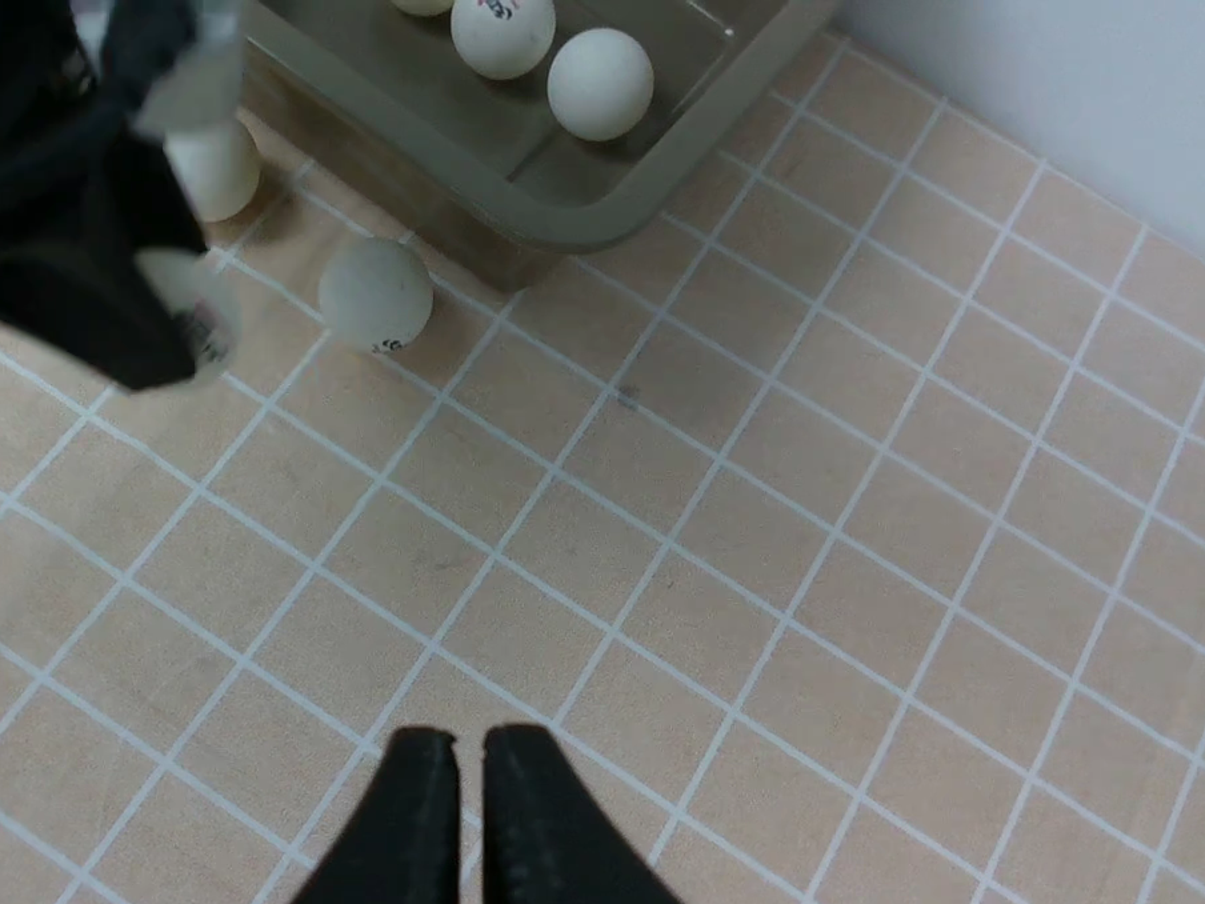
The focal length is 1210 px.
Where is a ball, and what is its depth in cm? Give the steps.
Location: (600, 68)
Edges: (548, 84), (652, 84)
Size in the image = 652 − 548 = 104 px
Real size ≈ 3.9 cm
Depth = focal length × real size ÷ size in the image = 1210 × 3.9 ÷ 104 = 45.4 cm
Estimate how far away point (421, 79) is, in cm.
47.8
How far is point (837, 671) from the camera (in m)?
0.414
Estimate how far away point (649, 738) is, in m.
0.398
